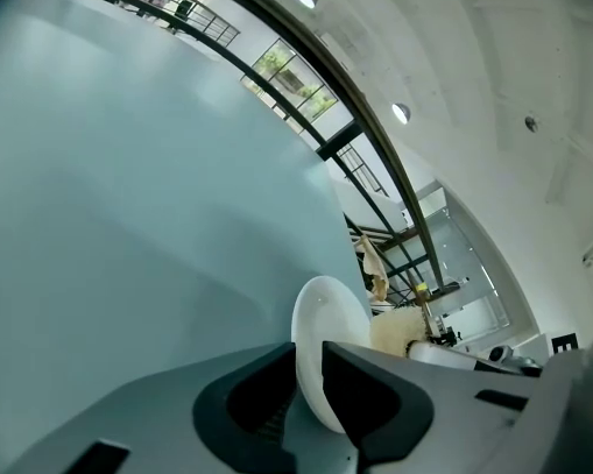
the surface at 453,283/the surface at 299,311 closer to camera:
surface at 299,311
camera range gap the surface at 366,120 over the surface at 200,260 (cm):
51
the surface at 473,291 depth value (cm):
286
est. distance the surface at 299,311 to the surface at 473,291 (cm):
508
